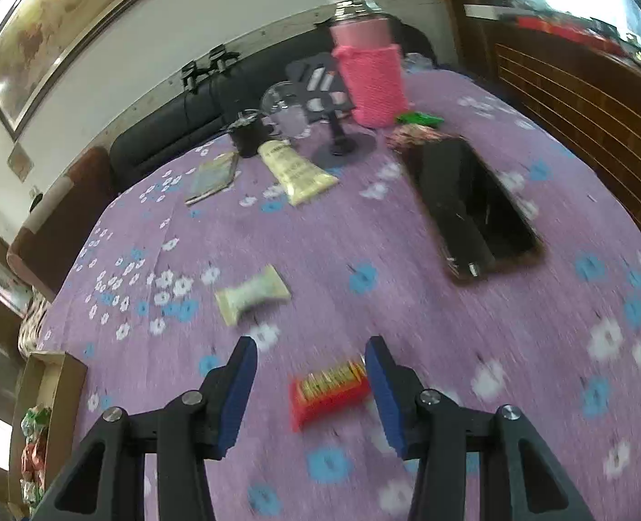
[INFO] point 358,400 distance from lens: 14.2cm
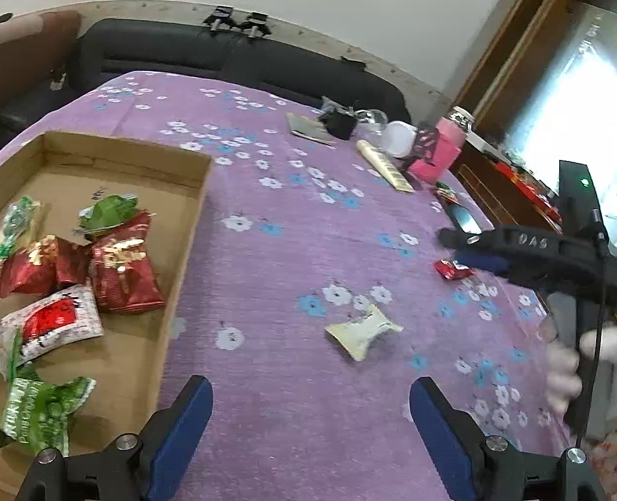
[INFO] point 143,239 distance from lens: 16.9cm
